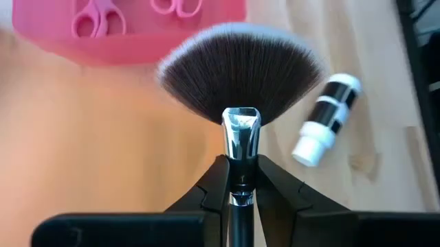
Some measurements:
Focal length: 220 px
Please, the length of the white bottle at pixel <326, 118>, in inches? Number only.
4.0

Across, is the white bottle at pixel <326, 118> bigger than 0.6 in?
Yes.

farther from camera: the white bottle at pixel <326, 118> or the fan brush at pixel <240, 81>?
white bottle

